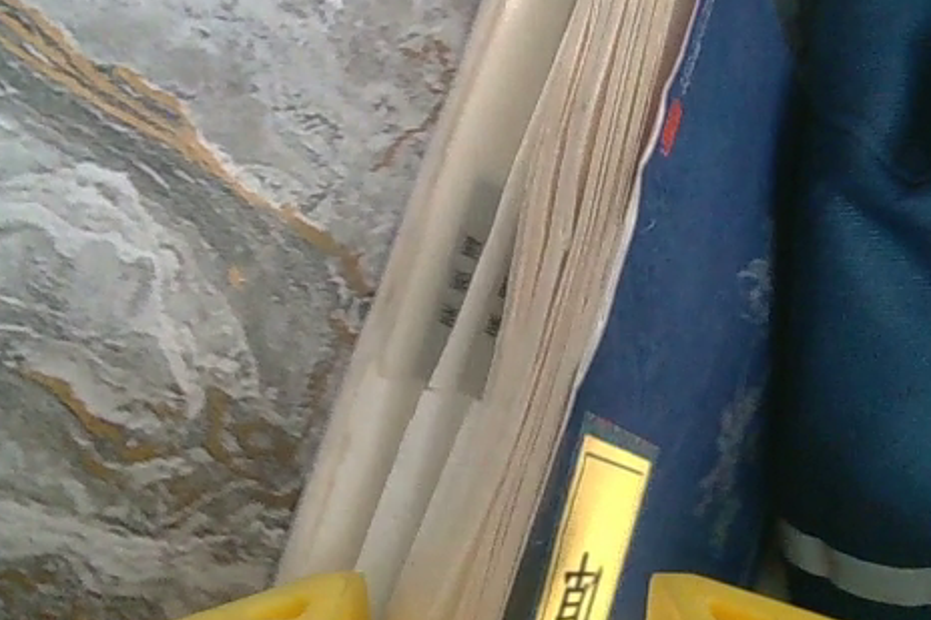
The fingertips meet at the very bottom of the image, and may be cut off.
> Forward gap along the gripper's axis between gripper tips and the blue book near <659, 342>, in inches?
Estimated 1.5 inches.
> How far should you strafe to line up with the blue book near <659, 342>, in inches?
Best guess: 0.9 inches to the right.
> To aim at the blue book near <659, 342>, must I shift up or down in what my camera sees?
Up, as the camera sees it.
